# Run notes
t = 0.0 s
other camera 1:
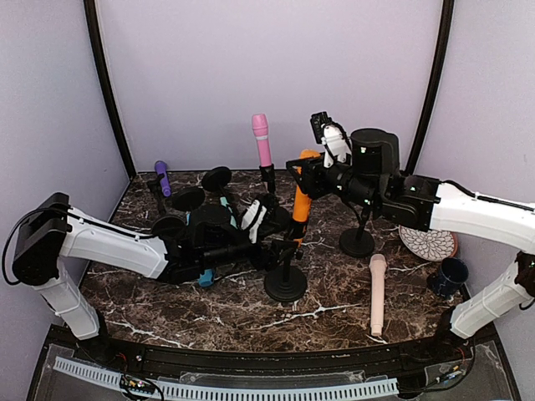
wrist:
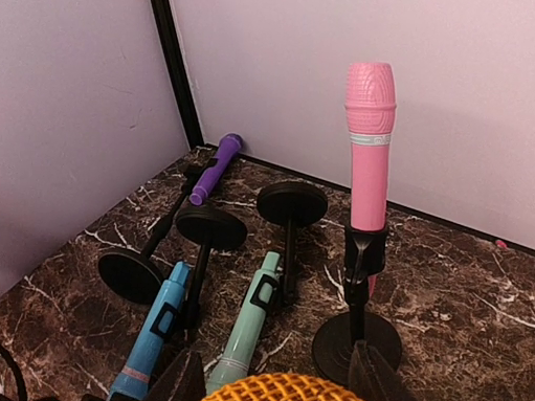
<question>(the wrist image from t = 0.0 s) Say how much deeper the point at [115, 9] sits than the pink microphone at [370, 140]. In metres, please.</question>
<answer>0.337</answer>
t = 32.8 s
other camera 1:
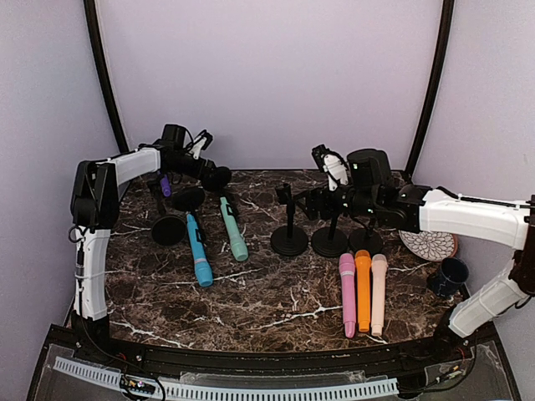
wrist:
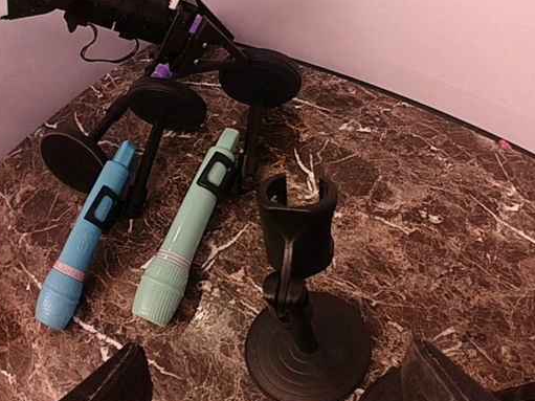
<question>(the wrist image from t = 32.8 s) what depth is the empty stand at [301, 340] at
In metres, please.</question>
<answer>0.252</answer>
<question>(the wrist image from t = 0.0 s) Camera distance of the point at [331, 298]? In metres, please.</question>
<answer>0.484</answer>
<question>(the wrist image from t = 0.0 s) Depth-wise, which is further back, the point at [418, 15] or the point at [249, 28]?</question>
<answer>point at [249, 28]</answer>
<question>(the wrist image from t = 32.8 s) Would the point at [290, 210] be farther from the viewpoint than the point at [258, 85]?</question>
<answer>no</answer>
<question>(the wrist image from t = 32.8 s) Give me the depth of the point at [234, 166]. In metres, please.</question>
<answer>0.400</answer>
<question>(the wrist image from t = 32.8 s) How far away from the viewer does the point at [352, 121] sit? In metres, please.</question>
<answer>0.474</answer>
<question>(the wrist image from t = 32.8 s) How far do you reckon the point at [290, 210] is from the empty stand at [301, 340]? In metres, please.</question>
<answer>0.131</answer>
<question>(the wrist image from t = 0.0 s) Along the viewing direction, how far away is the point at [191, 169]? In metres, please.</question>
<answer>0.728</answer>
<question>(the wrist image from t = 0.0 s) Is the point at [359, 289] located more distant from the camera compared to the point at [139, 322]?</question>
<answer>no</answer>
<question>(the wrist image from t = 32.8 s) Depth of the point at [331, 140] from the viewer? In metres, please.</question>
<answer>0.456</answer>
